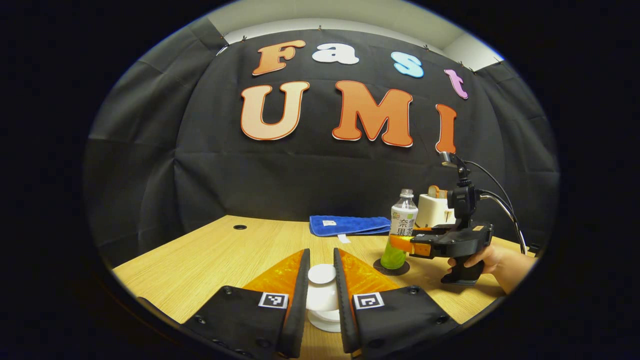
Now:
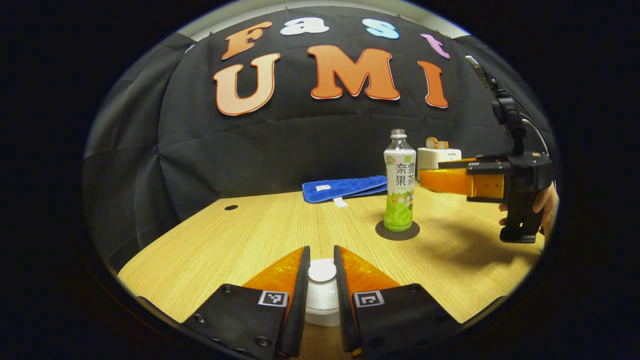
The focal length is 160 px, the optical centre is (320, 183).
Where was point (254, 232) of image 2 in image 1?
[264, 256]
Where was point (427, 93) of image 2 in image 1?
[438, 140]
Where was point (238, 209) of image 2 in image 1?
[247, 230]
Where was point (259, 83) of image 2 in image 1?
[285, 111]
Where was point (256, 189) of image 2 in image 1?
[265, 213]
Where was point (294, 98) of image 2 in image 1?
[316, 134]
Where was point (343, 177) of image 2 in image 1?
[348, 215]
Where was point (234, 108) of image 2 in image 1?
[257, 132]
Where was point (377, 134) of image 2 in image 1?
[385, 179]
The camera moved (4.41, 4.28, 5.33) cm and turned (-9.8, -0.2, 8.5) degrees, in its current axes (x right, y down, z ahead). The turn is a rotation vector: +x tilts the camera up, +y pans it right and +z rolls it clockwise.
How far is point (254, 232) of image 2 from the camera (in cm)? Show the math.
Same point in image 1: (264, 256)
Lens distortion: too large to triangulate
Depth ≈ 35.8 cm
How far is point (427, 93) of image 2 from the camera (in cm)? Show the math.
Same point in image 1: (438, 140)
Lens distortion: too large to triangulate
Depth ≈ 45.5 cm
